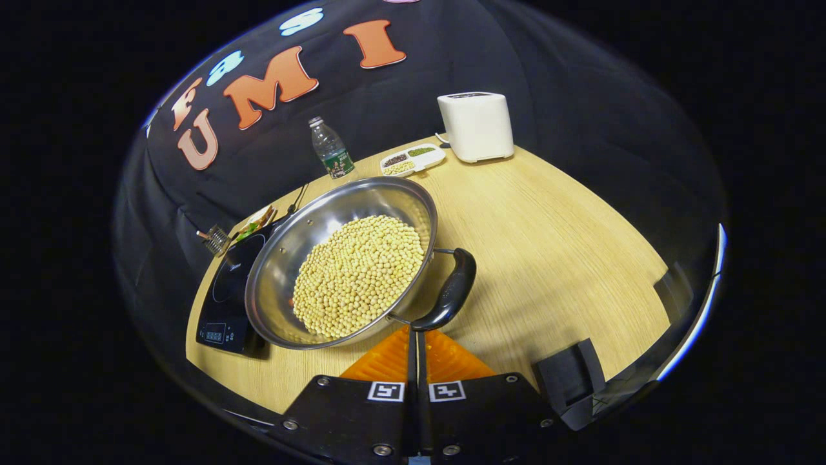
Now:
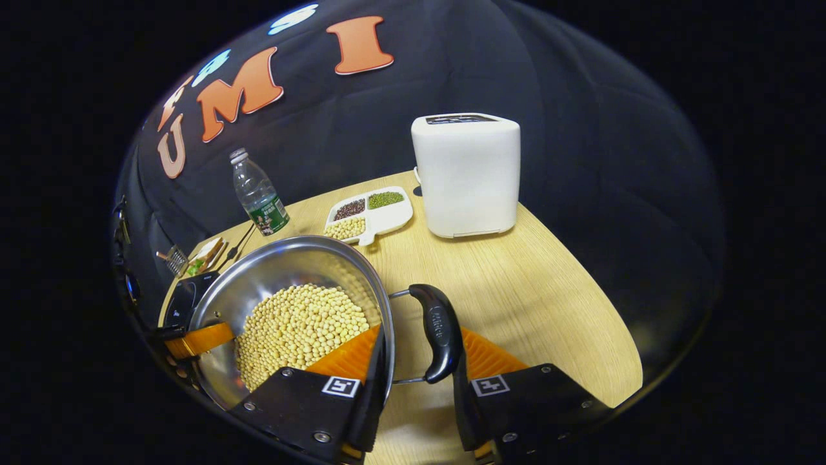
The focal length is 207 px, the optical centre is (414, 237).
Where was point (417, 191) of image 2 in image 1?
[442, 145]
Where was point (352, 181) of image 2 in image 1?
[385, 149]
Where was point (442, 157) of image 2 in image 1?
[463, 116]
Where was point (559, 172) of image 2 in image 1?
[547, 132]
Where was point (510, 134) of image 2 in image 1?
[502, 101]
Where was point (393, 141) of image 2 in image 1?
[414, 118]
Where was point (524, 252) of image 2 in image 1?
[527, 169]
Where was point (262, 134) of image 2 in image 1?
[300, 119]
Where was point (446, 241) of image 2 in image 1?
[472, 165]
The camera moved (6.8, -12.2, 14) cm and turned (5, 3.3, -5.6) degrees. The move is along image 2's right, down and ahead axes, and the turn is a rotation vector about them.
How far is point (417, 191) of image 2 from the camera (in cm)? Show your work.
In image 1: (442, 145)
Lens distortion: too large to triangulate
Depth by eye ≈ 40.7 cm
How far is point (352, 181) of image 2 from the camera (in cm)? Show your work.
In image 1: (385, 149)
Lens distortion: too large to triangulate
Depth by eye ≈ 59.1 cm
